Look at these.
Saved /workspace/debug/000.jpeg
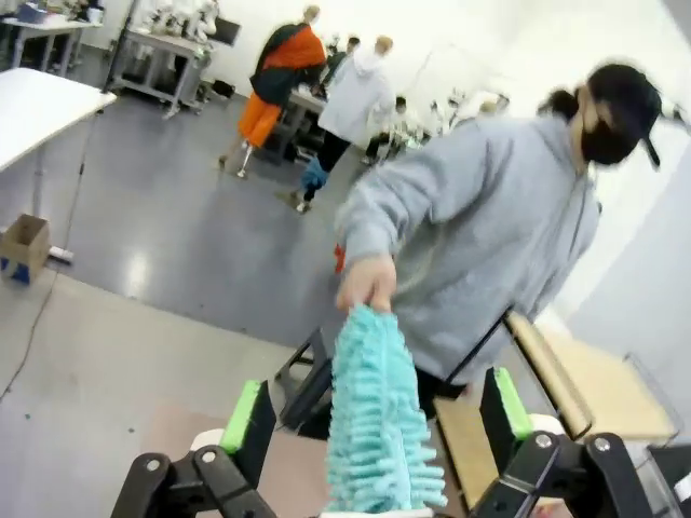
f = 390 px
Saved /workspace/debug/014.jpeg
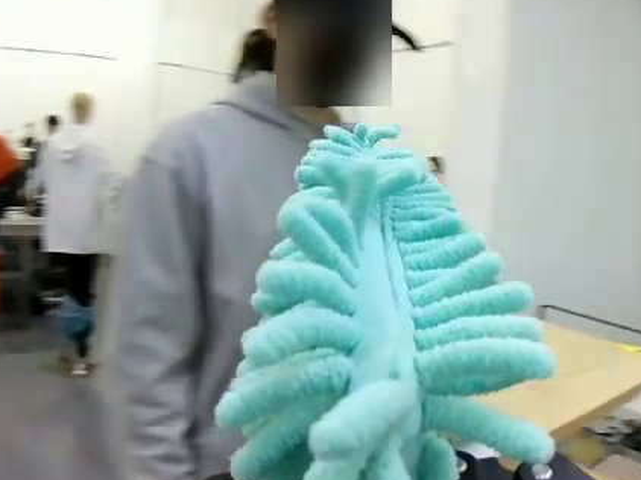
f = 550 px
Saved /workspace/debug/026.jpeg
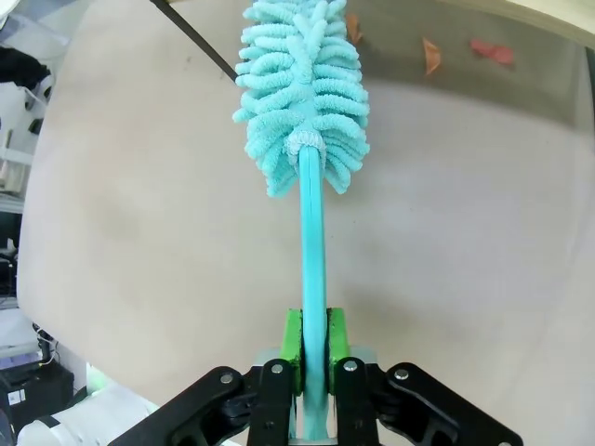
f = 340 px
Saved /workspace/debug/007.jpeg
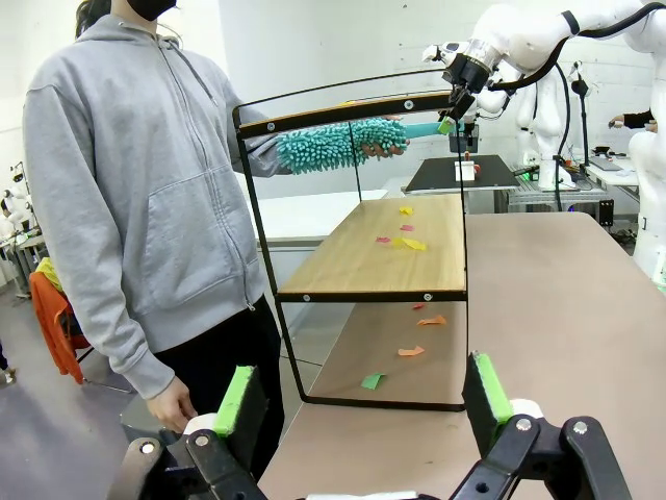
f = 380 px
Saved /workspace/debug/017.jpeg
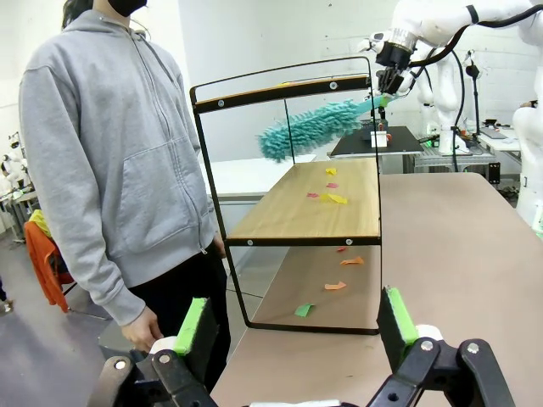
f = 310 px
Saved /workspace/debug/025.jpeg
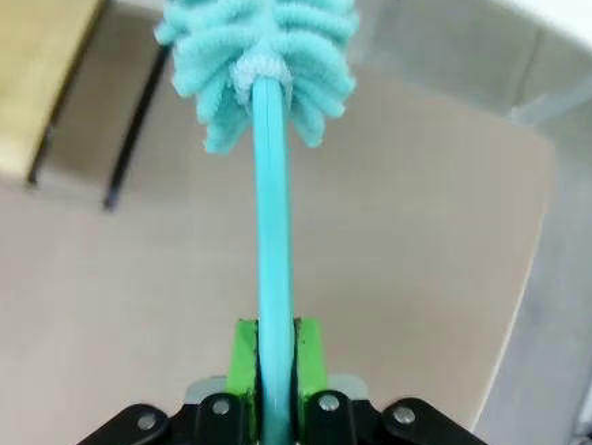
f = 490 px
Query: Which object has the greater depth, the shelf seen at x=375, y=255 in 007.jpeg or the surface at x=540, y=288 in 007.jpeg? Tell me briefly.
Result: I think the surface at x=540, y=288 in 007.jpeg.
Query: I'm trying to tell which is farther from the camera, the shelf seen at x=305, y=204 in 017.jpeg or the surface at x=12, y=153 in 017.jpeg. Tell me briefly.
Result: the surface at x=12, y=153 in 017.jpeg
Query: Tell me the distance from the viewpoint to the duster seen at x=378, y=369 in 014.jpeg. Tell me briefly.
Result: Roughly 0.3 ft from the viewpoint.
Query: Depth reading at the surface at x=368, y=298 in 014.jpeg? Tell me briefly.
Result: Maybe 0.3 ft.
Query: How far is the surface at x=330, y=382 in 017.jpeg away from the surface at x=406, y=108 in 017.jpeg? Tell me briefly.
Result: I get 10.8 ft.
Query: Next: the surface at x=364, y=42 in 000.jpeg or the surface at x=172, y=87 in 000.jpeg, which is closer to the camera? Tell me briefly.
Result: The surface at x=172, y=87 in 000.jpeg.
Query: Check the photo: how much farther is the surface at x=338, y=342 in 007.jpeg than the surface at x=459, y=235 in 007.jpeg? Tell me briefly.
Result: About 0.3 ft.
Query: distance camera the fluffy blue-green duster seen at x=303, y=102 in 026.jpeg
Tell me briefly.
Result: The depth is 0.5 ft.
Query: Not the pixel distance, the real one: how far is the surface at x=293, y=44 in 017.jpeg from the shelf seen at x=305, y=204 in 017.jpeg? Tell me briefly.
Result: Roughly 10.2 ft.
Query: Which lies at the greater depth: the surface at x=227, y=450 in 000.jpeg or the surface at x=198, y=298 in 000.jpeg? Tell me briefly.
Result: The surface at x=198, y=298 in 000.jpeg is more distant.
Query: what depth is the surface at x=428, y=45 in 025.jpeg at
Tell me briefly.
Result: Around 4.4 ft.
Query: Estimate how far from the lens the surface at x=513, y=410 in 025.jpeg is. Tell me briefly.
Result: 4.2 ft, roughly.
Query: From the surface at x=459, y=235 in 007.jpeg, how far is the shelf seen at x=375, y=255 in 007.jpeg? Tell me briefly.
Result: Looks like 0.4 ft.
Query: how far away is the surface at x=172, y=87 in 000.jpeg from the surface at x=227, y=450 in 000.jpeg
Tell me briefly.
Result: They're about 15.5 ft apart.
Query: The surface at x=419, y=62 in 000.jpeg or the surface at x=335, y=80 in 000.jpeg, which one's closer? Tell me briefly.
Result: The surface at x=335, y=80 in 000.jpeg is nearer the lens.
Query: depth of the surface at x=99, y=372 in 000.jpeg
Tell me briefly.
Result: 4.3 ft.
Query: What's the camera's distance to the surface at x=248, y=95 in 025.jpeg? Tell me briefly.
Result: It's about 0.5 ft away.
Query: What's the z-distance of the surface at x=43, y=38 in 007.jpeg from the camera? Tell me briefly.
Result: 6.6 ft from the camera.
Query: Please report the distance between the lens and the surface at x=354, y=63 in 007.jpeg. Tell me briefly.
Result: It's about 10.0 ft away.
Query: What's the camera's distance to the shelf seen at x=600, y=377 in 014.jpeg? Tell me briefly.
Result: Around 1.4 ft.
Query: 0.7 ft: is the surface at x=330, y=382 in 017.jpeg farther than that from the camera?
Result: Yes.
